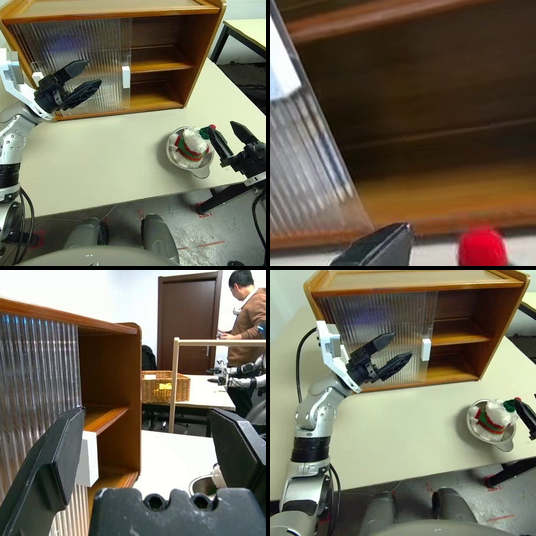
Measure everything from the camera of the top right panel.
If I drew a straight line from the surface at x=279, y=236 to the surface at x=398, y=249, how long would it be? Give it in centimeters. About 34.0 centimeters.
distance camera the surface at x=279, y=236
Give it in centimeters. Around 42.3 centimeters.
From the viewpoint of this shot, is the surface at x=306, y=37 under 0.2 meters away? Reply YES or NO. NO
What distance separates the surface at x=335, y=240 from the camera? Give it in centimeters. 40.8 centimeters from the camera.
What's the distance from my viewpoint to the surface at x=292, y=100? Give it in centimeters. It's about 35.9 centimeters away.
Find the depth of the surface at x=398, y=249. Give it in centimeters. Looks like 10.2 centimeters.
